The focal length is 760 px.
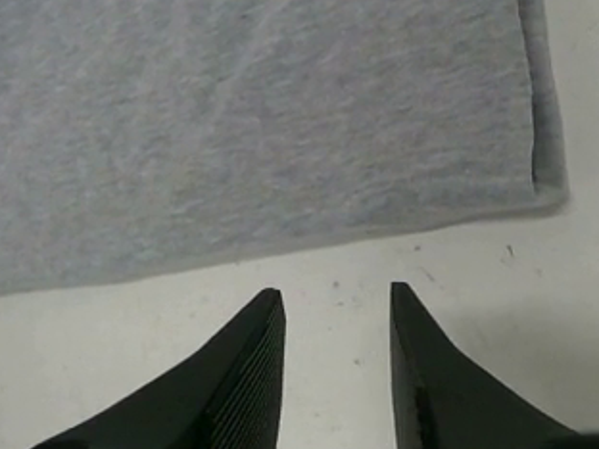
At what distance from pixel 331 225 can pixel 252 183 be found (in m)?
0.035

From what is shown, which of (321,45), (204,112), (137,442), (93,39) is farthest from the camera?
(93,39)

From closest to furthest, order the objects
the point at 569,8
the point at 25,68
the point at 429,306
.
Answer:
the point at 569,8, the point at 429,306, the point at 25,68

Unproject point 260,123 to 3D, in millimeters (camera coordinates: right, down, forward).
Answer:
(-12, -32, 241)

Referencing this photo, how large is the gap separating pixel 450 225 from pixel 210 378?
4.36 inches

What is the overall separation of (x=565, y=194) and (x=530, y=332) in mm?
35

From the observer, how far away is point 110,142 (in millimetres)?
296

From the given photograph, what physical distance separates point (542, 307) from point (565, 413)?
26 millimetres

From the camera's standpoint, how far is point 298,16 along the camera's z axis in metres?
0.228

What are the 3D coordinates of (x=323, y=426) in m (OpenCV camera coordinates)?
(0.008, 0.061, 0.229)

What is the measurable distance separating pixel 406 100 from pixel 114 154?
135mm

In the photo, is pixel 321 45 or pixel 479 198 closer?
pixel 479 198

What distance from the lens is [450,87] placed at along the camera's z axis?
19.3cm

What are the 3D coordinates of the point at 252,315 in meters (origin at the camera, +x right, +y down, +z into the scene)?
(-0.008, 0.015, 0.130)

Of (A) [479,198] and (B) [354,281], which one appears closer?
(A) [479,198]

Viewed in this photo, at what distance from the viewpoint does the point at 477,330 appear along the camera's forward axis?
0.629 ft

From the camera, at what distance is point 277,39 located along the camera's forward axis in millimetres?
235

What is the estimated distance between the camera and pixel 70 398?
321 millimetres

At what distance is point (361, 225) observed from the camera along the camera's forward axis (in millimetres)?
215

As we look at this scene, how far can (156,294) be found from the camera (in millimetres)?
280

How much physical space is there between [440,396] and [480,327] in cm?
10.5

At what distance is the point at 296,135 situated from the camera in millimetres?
231

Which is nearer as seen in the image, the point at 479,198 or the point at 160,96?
the point at 479,198
